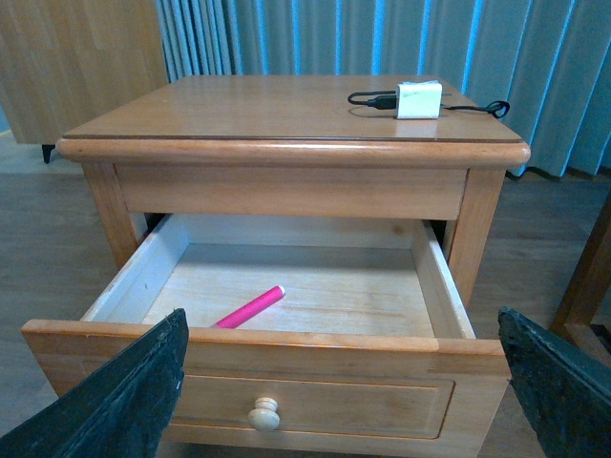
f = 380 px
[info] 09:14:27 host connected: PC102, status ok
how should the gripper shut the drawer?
push its front panel in gently
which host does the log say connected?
the log says the host was PC102.
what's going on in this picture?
a small wooden table has its drawer pulled open, with a pink stick-like item inside and a white block with a black cable on top.
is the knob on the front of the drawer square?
no, the knob is round.
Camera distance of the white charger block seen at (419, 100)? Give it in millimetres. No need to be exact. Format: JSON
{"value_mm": 425}
